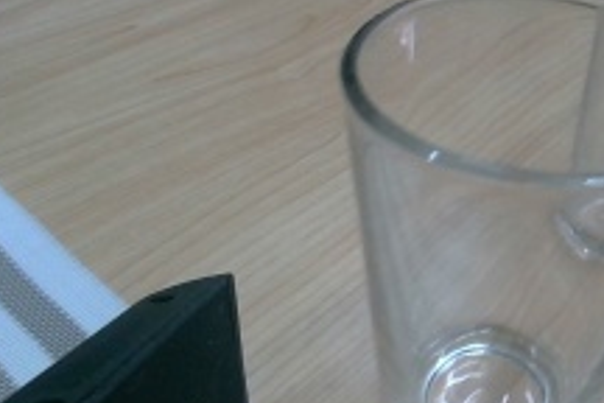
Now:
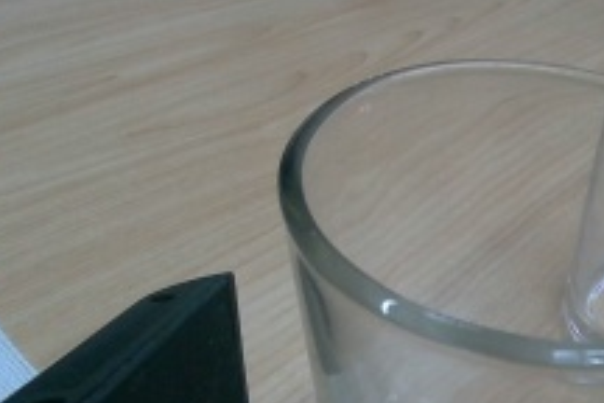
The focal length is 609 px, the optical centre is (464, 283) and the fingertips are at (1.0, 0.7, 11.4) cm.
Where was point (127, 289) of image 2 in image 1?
[172, 217]
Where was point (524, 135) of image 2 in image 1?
[523, 70]
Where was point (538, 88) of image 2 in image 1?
[540, 16]
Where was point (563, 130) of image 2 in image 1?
[558, 63]
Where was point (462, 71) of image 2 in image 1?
out of view
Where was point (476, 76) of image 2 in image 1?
[490, 2]
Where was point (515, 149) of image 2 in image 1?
[516, 83]
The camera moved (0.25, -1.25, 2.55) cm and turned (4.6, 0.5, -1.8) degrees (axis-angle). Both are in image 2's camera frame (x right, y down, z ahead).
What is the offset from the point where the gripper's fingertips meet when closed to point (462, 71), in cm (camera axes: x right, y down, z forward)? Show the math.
Same point in image 1: out of view, so can't triangulate
Estimated depth ≈ 10.1 cm
Right of the camera = (x - centre x) * depth / focal length = (462 - 464) * 10.1 / 609 = 0.0 cm
Down from the camera = (y - centre y) * depth / focal length = (71 - 283) * 10.1 / 609 = -3.5 cm
From the fingertips = (right, down, depth) - fingertips = (0.0, -3.5, 10.1) - (1.0, 0.7, 11.4) = (-1.0, -4.2, -1.3) cm
Is that point where the fingertips would close? no
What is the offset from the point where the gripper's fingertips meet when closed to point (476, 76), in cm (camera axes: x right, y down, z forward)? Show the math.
Same point in image 1: (490, 2)
Lens distortion: small, but the parallax is too slight for a reliable depth
Estimated depth ≈ 10.3 cm
Right of the camera = (x - centre x) * depth / focal length = (476 - 464) * 10.3 / 609 = 0.2 cm
Down from the camera = (y - centre y) * depth / focal length = (76 - 283) * 10.3 / 609 = -3.5 cm
From the fingertips = (right, down, depth) - fingertips = (0.2, -3.5, 10.3) - (1.0, 0.7, 11.4) = (-0.8, -4.2, -1.1) cm
Is that point where the fingertips would close? no
